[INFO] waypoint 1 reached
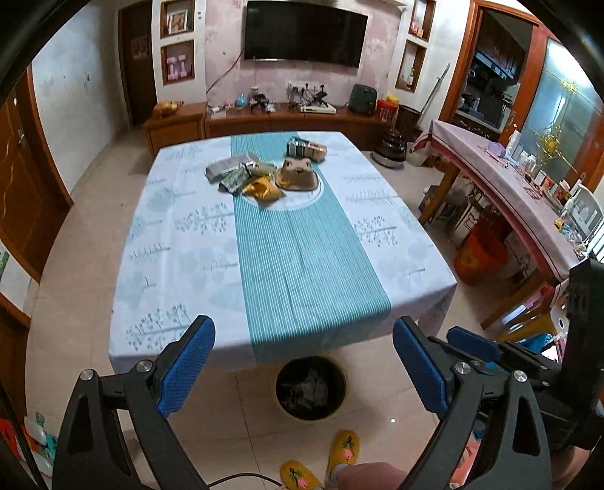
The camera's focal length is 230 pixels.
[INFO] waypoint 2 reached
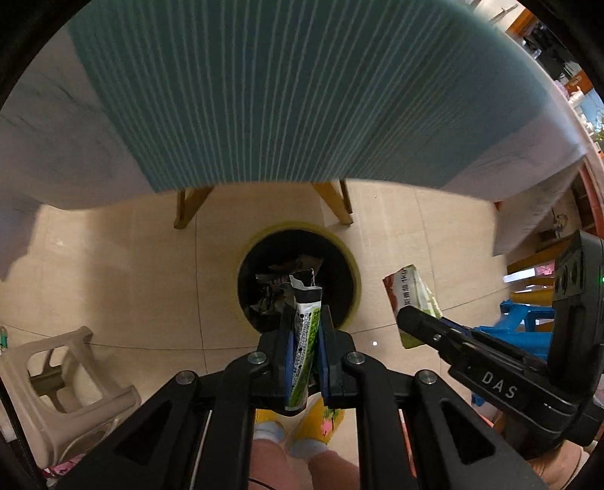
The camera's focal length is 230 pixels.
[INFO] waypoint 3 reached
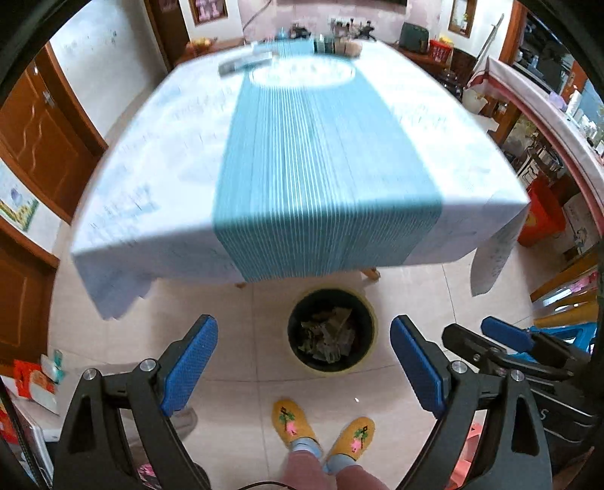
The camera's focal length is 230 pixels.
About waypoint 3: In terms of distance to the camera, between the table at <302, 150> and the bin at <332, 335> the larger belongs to the bin.
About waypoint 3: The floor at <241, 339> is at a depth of 31in.
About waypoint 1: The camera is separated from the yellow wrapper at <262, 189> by 18in.
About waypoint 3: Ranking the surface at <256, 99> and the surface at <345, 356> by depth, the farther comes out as the surface at <345, 356>.
